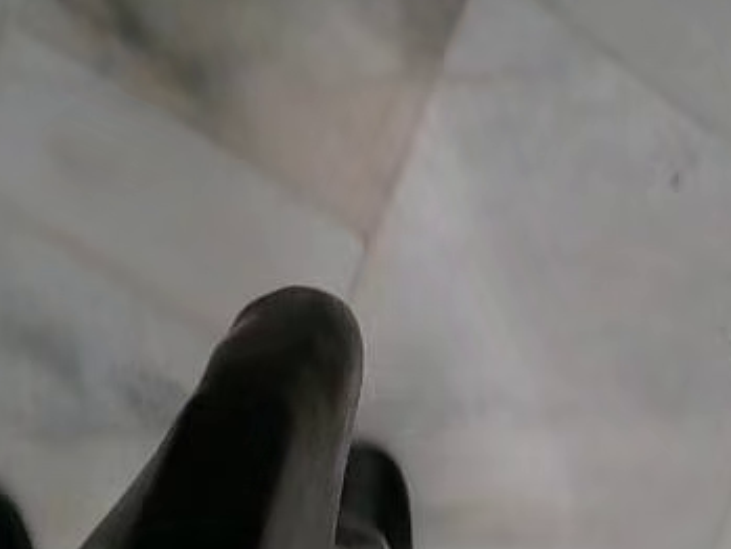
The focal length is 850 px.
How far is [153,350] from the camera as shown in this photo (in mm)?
653

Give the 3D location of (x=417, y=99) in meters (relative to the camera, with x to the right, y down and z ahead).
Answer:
(0.041, -0.131, 0.647)

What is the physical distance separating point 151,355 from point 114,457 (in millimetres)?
82

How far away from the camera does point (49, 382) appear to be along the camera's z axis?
659mm

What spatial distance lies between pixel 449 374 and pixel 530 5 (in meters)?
0.286

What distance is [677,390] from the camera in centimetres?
61.7

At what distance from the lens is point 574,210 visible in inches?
24.90

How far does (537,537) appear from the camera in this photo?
62.1 centimetres

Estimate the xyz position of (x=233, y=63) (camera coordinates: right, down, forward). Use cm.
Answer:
(-9.8, -15.8, 66.1)

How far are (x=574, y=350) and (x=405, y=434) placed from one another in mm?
143

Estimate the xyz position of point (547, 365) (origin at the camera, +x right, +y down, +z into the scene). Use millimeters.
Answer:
(138, 70, 628)

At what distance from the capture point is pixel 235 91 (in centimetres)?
66.0

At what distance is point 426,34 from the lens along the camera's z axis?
64.9cm

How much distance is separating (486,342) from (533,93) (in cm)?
19.2

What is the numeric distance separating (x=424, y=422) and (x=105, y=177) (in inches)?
11.97

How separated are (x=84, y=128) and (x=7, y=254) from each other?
0.366 feet

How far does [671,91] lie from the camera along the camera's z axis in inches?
24.81

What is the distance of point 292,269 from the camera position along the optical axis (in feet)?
2.129
